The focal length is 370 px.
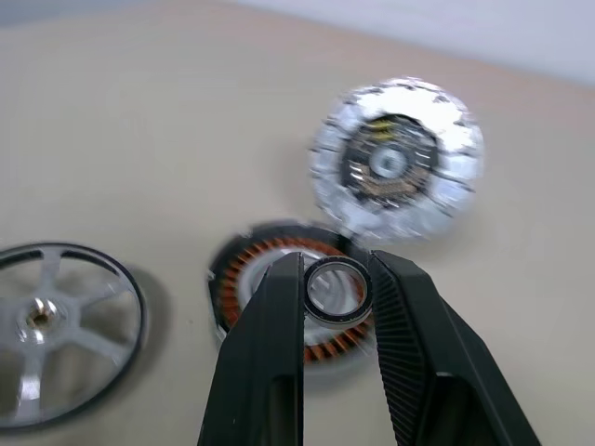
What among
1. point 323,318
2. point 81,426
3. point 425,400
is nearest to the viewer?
point 425,400

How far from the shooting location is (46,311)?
155 mm

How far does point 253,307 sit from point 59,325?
12.4 centimetres

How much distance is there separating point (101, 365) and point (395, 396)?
0.423 ft

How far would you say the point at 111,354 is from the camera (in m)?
0.150

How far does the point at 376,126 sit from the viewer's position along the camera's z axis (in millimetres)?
191

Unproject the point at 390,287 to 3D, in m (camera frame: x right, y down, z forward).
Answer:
(0.021, 0.014, 0.080)

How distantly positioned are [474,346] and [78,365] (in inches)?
6.01

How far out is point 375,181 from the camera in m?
0.190

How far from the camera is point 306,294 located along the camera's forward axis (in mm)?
96

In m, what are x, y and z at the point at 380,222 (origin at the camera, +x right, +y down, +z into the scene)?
(0.044, 0.000, 0.186)

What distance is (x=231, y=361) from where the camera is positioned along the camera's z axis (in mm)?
62

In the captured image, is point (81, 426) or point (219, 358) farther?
point (81, 426)

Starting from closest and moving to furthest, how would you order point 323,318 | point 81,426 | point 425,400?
point 425,400 < point 323,318 < point 81,426

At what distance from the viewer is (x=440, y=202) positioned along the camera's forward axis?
182mm

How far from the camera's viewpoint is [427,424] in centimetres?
6.3

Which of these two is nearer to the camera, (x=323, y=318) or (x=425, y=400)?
(x=425, y=400)

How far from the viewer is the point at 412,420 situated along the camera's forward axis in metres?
0.066

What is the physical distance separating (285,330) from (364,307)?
0.038 metres

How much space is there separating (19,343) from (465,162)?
0.214m

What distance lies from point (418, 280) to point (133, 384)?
12.8 centimetres

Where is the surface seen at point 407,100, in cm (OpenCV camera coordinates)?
(5.9, -6.3, 18.7)
